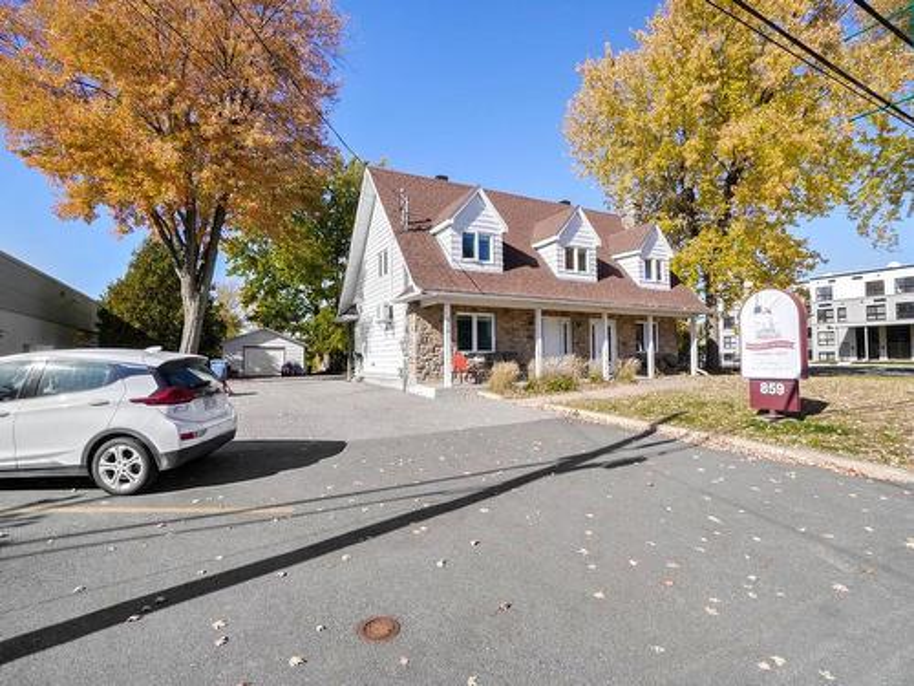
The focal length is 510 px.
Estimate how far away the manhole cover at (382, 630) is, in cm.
316.8
